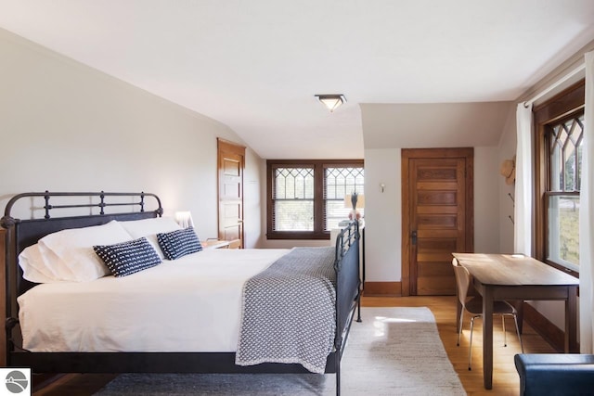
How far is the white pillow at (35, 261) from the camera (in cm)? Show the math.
Endpoints: (26, 247), (49, 282)
Physical size: about 27.8 cm
Size in the image = sqrt((49 - 26)^2 + (282 - 247)^2) = 42 px
Focal length: about 410 px
Depth = focal length * physical size / size in the image = 410 * 27.8 / 42 = 271.4 cm
